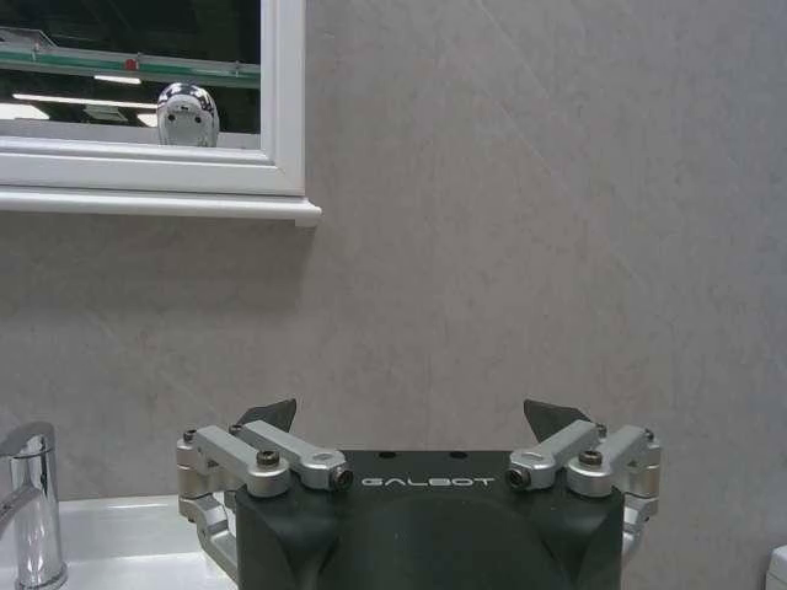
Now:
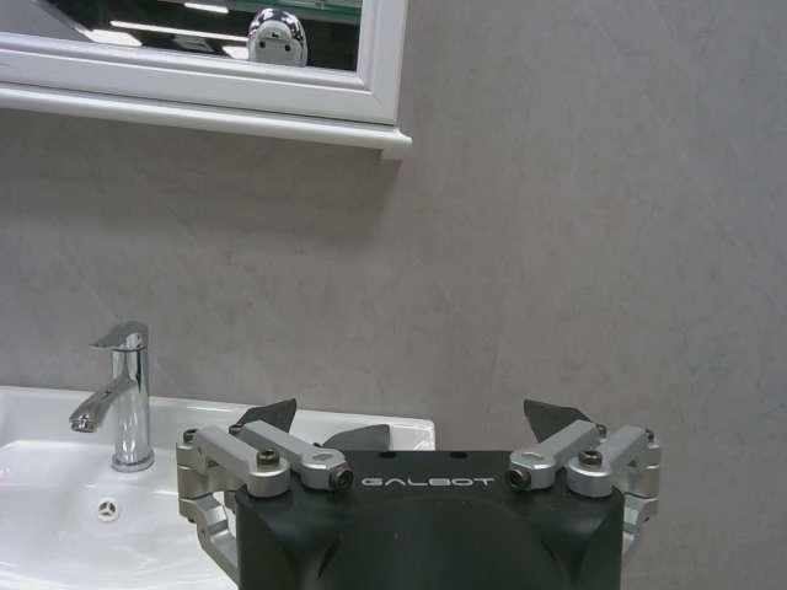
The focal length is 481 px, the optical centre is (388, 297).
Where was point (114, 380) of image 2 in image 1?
[15, 492]
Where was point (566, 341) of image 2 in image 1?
[495, 386]
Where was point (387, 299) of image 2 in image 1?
[315, 365]
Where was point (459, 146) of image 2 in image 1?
[371, 209]
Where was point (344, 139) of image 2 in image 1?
[254, 213]
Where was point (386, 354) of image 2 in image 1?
[320, 421]
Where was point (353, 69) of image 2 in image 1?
[258, 143]
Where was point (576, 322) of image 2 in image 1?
[502, 367]
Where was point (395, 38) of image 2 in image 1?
[296, 115]
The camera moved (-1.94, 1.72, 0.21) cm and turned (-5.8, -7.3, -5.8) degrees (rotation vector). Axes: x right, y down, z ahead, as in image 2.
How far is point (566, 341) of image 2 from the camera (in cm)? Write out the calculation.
In image 1: (495, 386)
Lens distortion: small
Without the rotation = (495, 386) rotated by (5.8, 7.3, 5.8) degrees = (552, 352)
Parallax in x = 552 − 566 = -14 px
Pixels from centre = 552 − 388 = 164 px
Depth = (focal length × move right − pixels from centre × move ahead) / parallax = (481 × (-1.94) − 164 × 0.21) / (-14) = (-933.14 − 34.44) / (-14) = -967.58 / (-14) = 69.1 cm
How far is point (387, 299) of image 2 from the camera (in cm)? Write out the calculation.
In image 1: (315, 365)
Lens distortion: small
Without the rotation = (315, 365) rotated by (5.8, 7.3, 5.8) degrees = (373, 311)
Parallax in x = 373 − 387 = -14 px
Pixels from centre = 373 − 388 = -15 px
Depth = (focal length × move right − pixels from centre × move ahead) / parallax = (481 × (-1.94) − (-15) × 0.21) / (-14) = (-933.14 − (-3.15)) / (-14) = -929.99 / (-14) = 66.4 cm
